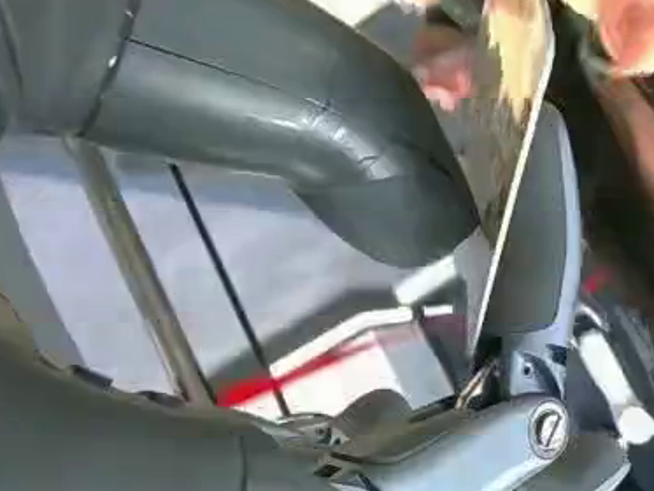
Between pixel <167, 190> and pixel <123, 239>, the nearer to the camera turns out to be pixel <123, 239>.
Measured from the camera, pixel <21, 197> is 8.0 feet away.
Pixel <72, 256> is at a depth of 9.3 feet.
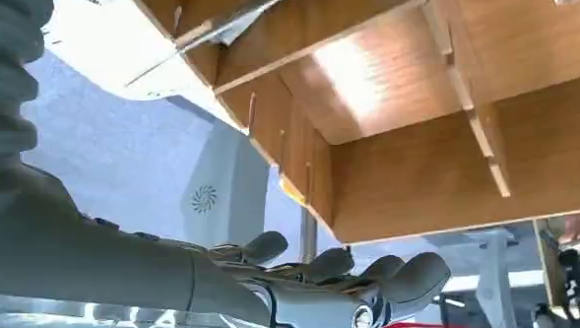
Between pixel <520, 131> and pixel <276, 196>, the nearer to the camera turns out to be pixel <520, 131>.
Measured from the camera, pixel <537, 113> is 0.6 feet away.
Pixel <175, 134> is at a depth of 7.2 feet.
